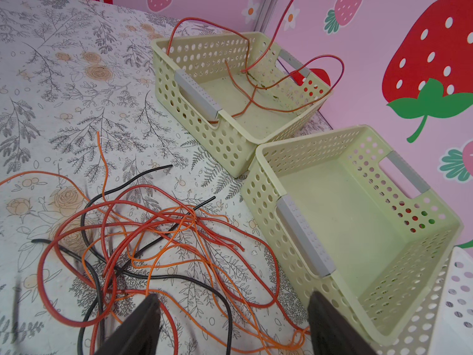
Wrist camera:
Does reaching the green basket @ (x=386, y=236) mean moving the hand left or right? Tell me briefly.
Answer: Right, I think.
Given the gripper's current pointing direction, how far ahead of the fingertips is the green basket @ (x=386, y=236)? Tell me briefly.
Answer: Something like 22.7 cm.
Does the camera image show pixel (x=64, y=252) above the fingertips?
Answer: Yes.
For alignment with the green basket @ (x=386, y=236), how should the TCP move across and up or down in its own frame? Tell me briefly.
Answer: Go 26.8 cm to the right and 15.4 cm down.
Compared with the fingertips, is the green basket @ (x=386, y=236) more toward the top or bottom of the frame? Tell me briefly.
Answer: The green basket @ (x=386, y=236) is nearer the top of the frame than the fingertips.
